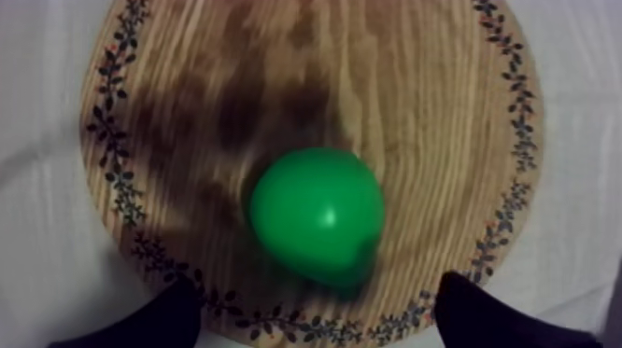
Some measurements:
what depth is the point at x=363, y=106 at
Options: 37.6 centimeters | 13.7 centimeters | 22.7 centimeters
22.7 centimeters
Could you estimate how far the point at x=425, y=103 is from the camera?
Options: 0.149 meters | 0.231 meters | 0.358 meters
0.231 meters
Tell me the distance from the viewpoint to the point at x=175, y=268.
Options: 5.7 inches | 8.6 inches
8.6 inches
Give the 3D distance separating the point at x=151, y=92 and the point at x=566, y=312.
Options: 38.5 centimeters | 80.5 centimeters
38.5 centimeters
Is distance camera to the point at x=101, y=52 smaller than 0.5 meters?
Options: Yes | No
Yes
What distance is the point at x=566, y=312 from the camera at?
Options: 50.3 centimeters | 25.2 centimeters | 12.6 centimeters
25.2 centimeters
